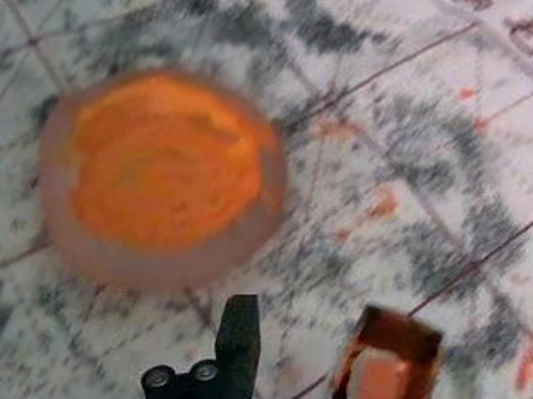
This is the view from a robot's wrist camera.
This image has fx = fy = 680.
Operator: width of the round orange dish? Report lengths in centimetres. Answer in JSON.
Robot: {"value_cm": 9.1}
